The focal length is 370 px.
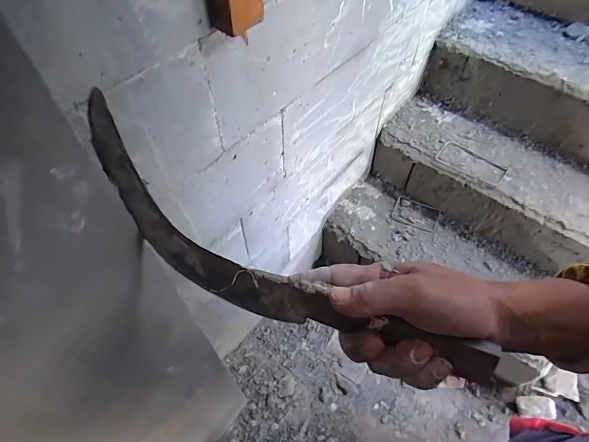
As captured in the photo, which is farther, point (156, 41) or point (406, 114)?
point (406, 114)

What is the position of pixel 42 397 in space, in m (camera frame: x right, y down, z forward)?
(-0.256, 0.179, 0.370)

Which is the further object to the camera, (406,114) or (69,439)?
(406,114)

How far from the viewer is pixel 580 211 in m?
0.994

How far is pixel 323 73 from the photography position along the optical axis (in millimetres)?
745

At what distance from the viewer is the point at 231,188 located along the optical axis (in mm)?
710

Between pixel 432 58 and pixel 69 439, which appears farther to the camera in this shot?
pixel 432 58

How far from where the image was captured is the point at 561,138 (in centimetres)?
107.8

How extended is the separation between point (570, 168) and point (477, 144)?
26.7 centimetres

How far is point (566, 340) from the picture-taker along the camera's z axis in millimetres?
268

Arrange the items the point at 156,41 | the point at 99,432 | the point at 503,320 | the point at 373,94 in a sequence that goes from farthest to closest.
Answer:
the point at 373,94 → the point at 99,432 → the point at 156,41 → the point at 503,320

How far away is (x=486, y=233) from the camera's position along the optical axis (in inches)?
44.61

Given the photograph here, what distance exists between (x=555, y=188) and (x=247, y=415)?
1.107 meters

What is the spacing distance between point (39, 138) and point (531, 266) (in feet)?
4.066

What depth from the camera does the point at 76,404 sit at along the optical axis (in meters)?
0.423

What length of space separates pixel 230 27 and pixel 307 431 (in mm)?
1062

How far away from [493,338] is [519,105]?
108.4cm

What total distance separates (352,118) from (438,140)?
0.340 metres

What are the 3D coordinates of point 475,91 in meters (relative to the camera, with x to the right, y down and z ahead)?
(0.569, -0.406, 1.147)

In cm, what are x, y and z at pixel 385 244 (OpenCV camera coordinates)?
(29.2, 7.4, 117.5)

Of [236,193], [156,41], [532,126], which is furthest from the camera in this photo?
[532,126]

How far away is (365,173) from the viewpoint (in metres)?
1.309

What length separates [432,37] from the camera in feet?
3.667
